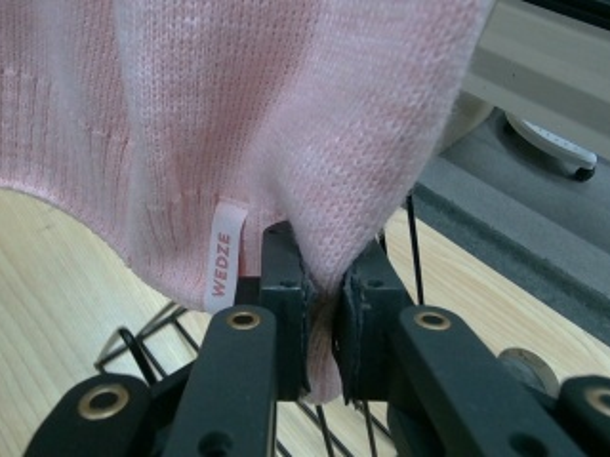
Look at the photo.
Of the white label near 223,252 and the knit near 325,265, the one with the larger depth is the white label.
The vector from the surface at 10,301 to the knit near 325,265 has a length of 332 mm.
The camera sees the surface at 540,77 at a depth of 1157 mm.
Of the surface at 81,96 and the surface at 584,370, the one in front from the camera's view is the surface at 81,96.
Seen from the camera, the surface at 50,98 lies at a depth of 133 mm.
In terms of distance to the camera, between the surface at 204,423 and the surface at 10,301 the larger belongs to the surface at 10,301.
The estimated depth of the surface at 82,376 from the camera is 286 mm.
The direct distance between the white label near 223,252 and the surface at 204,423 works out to 90 mm.
